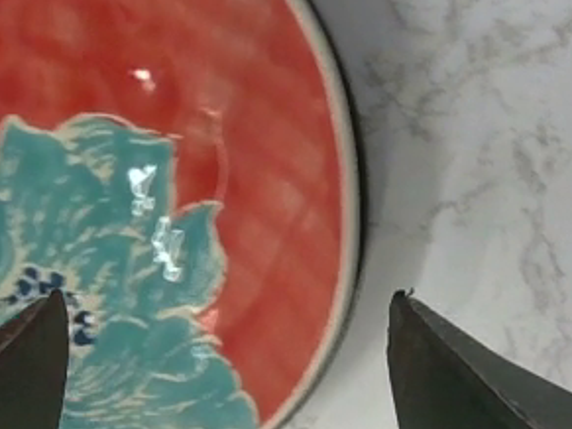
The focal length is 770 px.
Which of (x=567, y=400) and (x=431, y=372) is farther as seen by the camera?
(x=431, y=372)

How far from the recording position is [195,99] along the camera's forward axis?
0.232 meters

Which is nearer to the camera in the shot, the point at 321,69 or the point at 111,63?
the point at 321,69

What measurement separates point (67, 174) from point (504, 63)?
143 millimetres

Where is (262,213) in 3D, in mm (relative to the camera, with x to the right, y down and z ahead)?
(-7, 0, 229)

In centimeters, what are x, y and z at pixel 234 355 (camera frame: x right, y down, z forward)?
(-1.6, 4.4, 24.1)

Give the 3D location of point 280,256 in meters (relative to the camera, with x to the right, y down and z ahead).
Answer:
(-0.002, 0.012, 0.227)

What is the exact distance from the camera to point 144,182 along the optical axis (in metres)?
0.247

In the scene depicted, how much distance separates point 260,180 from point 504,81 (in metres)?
0.075

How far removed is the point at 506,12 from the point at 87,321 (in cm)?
16.9

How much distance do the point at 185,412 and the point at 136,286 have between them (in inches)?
1.76

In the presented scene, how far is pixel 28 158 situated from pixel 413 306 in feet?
0.556

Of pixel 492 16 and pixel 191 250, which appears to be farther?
pixel 191 250

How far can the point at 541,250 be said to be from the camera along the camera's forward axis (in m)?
0.230

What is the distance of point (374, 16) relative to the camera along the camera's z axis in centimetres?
23.2

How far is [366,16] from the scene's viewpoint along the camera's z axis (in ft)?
0.762

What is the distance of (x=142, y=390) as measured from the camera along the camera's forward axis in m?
0.261

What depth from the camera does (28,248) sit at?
10.64 inches

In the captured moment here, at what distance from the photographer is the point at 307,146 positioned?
0.695ft

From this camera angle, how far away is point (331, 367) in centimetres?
26.3

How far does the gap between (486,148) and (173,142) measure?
3.71 inches

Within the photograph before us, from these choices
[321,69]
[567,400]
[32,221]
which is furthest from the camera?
[32,221]

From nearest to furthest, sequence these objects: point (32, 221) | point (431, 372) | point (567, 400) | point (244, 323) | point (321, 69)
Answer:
1. point (567, 400)
2. point (431, 372)
3. point (321, 69)
4. point (244, 323)
5. point (32, 221)
